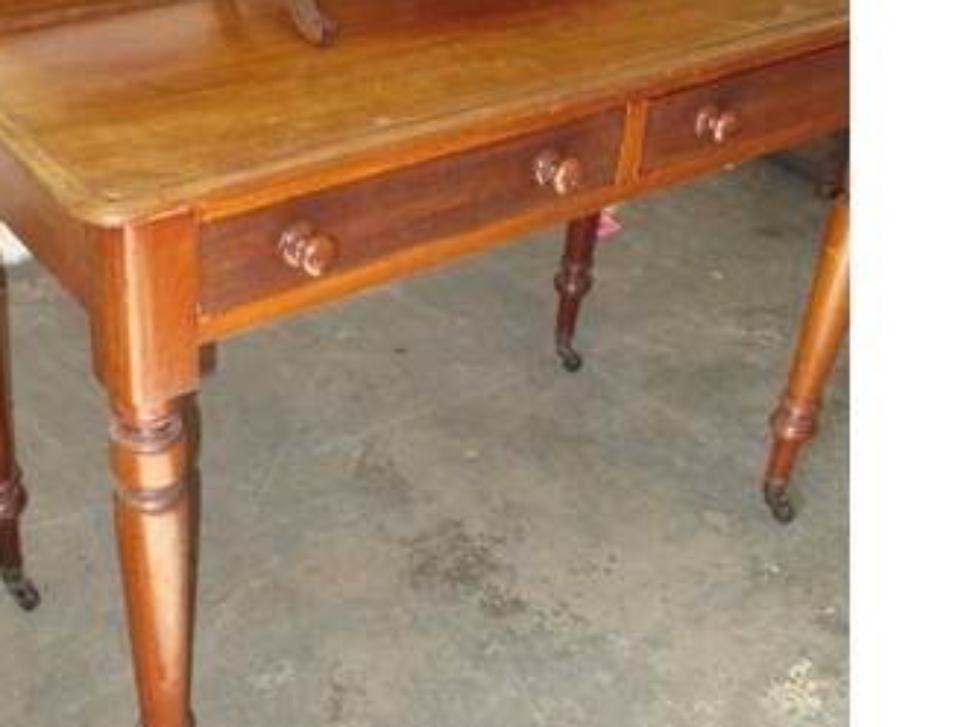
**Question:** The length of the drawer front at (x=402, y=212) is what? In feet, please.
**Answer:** 1.5 ft, roughly.

